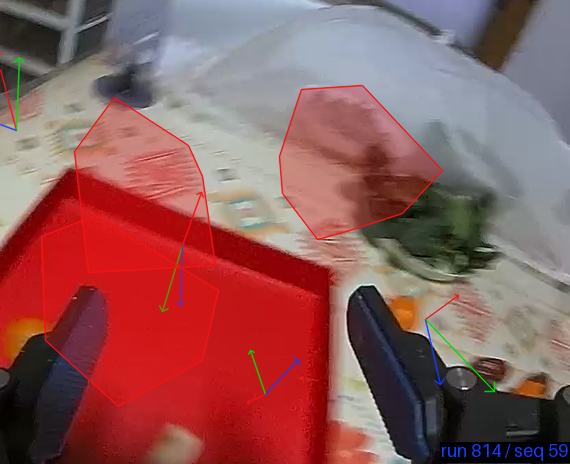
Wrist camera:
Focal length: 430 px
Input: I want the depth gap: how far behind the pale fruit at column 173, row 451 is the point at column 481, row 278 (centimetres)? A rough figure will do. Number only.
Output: 31
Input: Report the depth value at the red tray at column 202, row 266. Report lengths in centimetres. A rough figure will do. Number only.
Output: 33
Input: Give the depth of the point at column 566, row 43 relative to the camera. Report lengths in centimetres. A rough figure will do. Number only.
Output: 125
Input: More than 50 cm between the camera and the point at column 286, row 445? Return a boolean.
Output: false
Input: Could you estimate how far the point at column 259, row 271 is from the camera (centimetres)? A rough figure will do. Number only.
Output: 35
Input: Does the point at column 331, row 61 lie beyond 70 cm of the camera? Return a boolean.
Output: false
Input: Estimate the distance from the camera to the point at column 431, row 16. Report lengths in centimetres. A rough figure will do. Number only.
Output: 142
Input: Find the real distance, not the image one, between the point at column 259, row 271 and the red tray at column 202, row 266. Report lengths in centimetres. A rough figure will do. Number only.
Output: 5
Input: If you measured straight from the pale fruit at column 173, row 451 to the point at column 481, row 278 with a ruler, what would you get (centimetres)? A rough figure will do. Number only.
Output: 44
